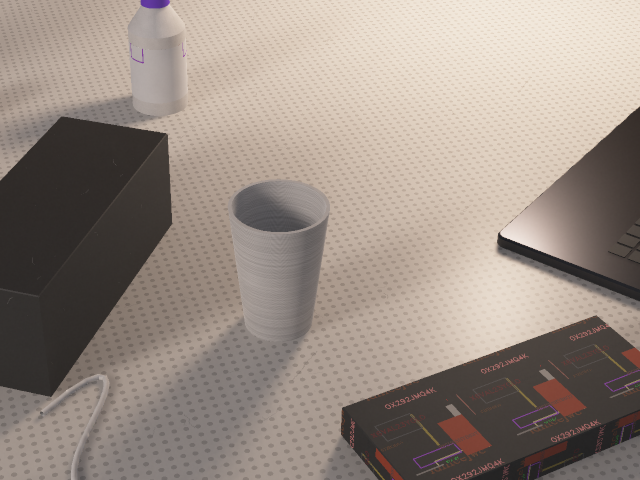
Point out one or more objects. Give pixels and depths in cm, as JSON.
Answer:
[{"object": "box", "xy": [74, 241], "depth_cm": 99.0}]

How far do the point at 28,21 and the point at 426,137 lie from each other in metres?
0.535

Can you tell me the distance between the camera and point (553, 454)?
918 millimetres

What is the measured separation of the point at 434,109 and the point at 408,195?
0.181 meters

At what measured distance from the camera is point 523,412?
0.941 m

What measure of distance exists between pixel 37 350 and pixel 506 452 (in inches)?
13.95

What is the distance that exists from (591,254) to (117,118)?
522 mm

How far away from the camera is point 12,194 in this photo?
3.427 feet

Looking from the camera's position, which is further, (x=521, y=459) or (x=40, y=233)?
(x=40, y=233)

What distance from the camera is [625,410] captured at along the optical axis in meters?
0.945

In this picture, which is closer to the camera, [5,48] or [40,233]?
[40,233]

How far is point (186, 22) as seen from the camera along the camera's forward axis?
155.7 centimetres

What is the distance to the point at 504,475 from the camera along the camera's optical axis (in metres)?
0.900

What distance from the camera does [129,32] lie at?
1324 mm

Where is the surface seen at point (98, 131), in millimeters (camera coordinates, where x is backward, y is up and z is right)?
(-1134, 96, -196)

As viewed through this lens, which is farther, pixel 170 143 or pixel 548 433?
pixel 170 143

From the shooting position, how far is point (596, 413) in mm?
942

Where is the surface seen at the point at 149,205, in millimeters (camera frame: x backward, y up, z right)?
(-1121, 30, -149)
